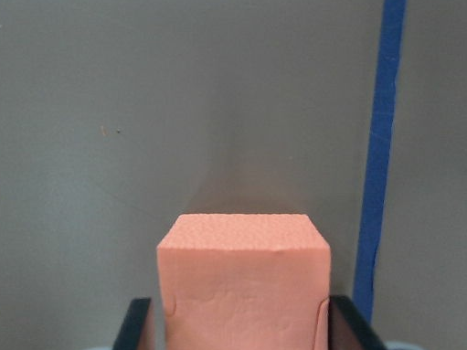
need to line up on the orange block, how much each way
(Unit: cm)
Answer:
0.1 right; 2.2 up
